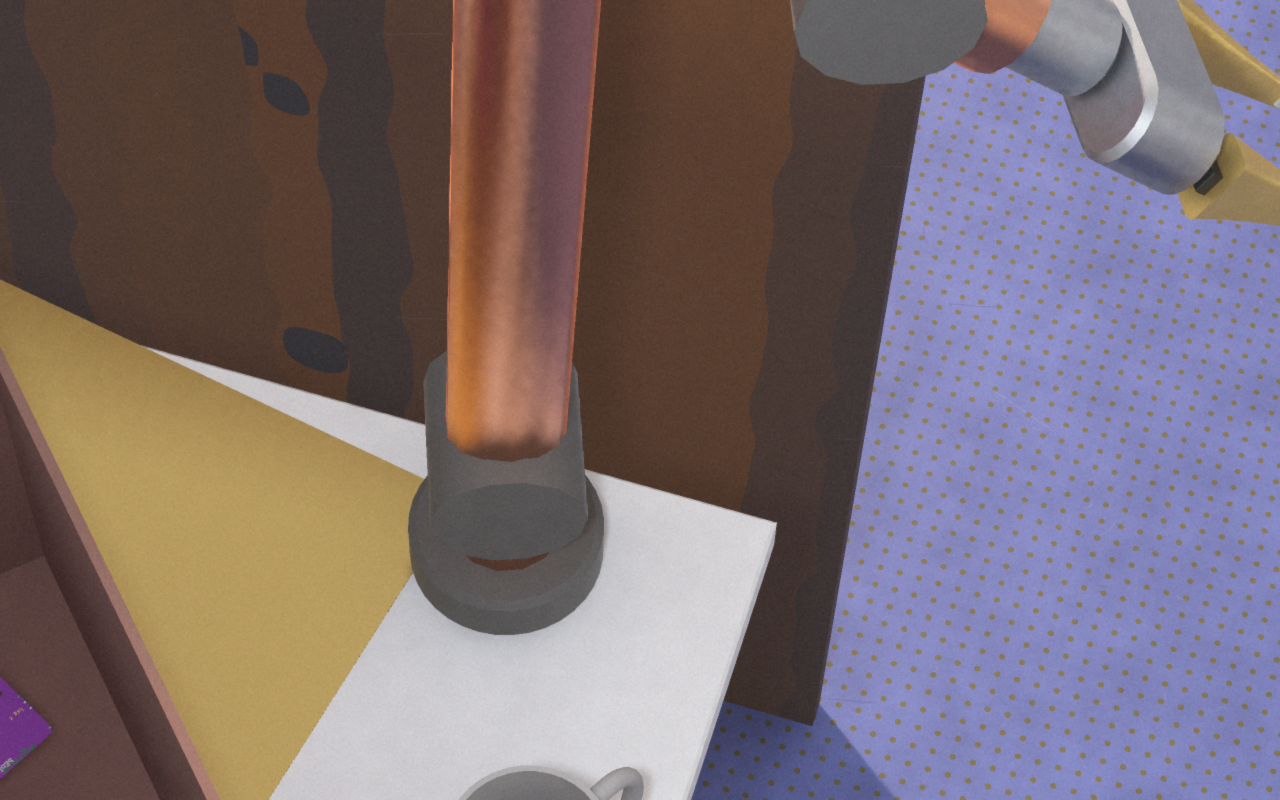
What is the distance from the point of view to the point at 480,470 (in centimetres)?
154.9

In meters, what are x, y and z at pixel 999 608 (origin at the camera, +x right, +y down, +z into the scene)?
(0.280, 0.163, 2.475)

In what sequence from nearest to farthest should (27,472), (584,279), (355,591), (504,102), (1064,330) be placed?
(504,102)
(27,472)
(355,591)
(584,279)
(1064,330)

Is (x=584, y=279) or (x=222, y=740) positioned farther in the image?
(x=584, y=279)

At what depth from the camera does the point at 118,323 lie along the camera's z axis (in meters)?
2.22

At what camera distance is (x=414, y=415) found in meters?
2.20

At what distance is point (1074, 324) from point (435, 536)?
3.731 ft

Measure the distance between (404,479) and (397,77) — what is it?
0.28 m

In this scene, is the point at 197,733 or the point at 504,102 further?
the point at 197,733

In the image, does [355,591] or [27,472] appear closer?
[27,472]

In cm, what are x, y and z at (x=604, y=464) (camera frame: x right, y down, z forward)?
(-2.4, 4.4, 217.9)

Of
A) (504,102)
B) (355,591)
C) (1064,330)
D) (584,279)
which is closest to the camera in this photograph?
(504,102)

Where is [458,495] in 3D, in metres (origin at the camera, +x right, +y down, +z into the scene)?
(-0.089, 0.047, 1.549)

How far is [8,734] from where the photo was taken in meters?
1.49

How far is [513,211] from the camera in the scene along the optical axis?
4.491 feet

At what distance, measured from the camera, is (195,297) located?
215.7 cm

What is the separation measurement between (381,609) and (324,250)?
1.455 ft

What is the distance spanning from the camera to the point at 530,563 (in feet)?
5.40

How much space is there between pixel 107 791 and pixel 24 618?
111 millimetres

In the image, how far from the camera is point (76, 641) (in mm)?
1653

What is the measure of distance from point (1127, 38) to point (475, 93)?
0.28 meters

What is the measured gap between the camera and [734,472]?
213.5 centimetres

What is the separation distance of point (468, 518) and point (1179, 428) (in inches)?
44.25
